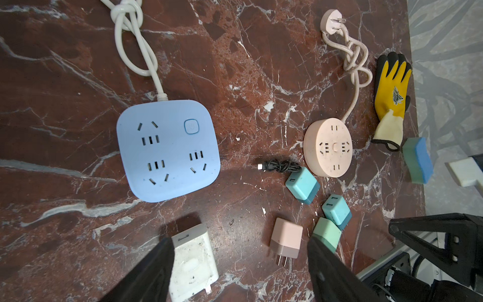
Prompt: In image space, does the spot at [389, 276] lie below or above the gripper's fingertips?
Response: below

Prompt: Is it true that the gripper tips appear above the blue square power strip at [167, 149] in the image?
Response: no

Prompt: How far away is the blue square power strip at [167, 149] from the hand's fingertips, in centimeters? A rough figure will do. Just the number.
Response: 13

